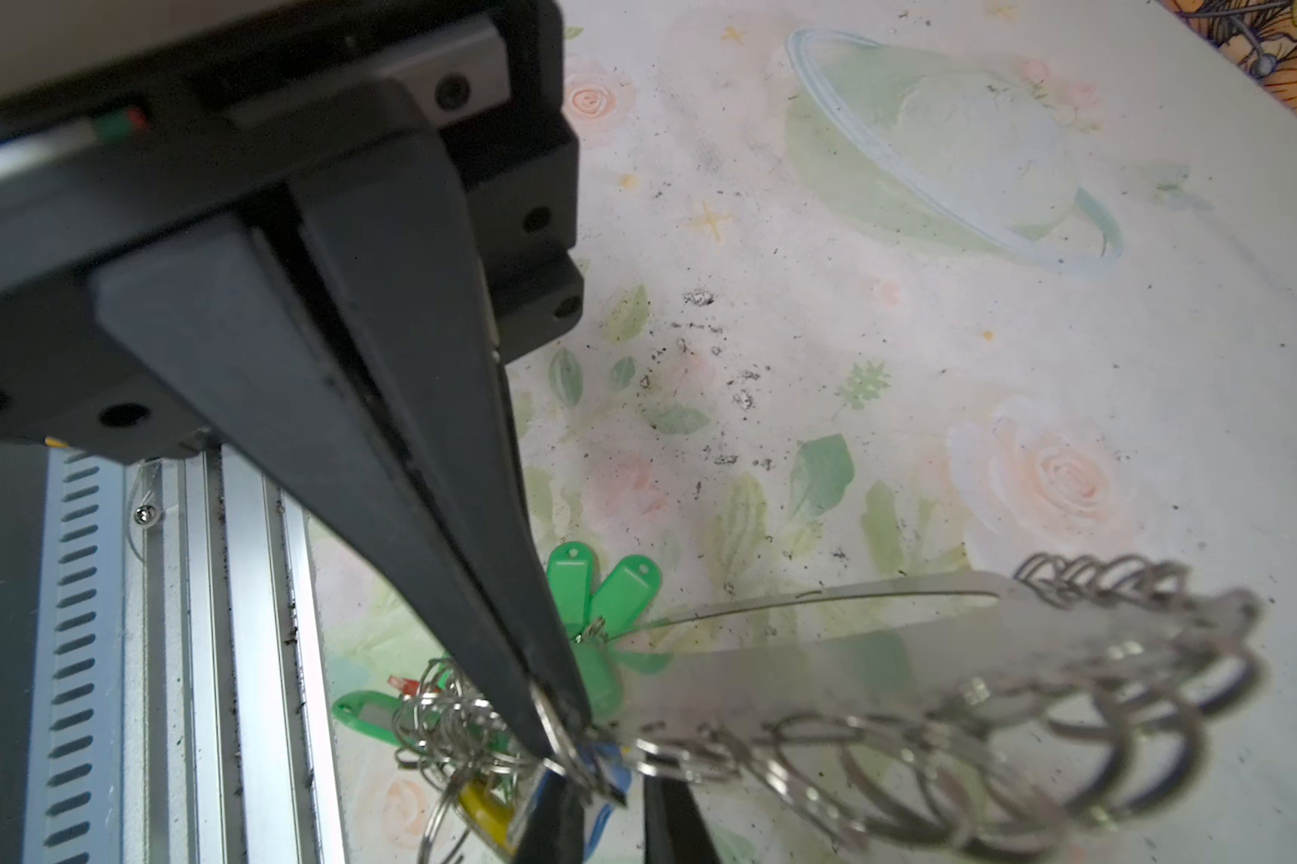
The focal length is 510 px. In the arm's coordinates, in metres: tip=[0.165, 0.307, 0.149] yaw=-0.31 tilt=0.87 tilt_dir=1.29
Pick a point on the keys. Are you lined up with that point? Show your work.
Keys: pixel (610, 759)
Where the gripper would land, going straight down: (606, 768)
Error right in the image ≈ 0.001 m
Error up in the image ≈ 0.003 m
Image right, in the arm's axes = (cos(yaw), sin(yaw)) = (cos(-0.31), sin(-0.31)) = (0.952, -0.305)
Image up, in the arm's axes = (-sin(yaw), cos(yaw)) = (0.305, 0.952)
Move = error right × image right + error up × image up = 0.001 × (0.952, -0.305) + 0.003 × (0.305, 0.952) = (0.002, 0.003) m
Target = tip + move = (0.165, 0.307) + (0.002, 0.003) = (0.167, 0.310) m
Distance to move = √(0.002² + 0.003²) = 0.004 m
Lined up (within 0.02 m)? 0.004 < 0.02, so yes
